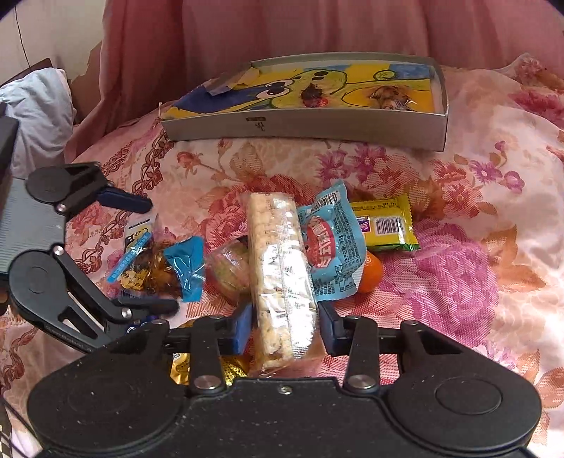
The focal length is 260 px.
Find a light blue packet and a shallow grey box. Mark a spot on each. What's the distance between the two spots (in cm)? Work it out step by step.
Light blue packet: at (333, 239), depth ≈ 17.6 cm
Shallow grey box: at (412, 129), depth ≈ 18.6 cm
Gap across the image ≈ 11.7 cm
Depth gap = 18.6 - 17.6 = 1.0 cm
Straight-line distance = √(gap across the image² + depth gap²) = √(11.7² + 1.0²) = 11.7 cm
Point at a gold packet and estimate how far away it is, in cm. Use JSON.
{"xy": [235, 366], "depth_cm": 14.4}
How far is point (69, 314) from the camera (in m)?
0.109
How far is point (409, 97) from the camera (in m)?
0.229
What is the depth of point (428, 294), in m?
0.165
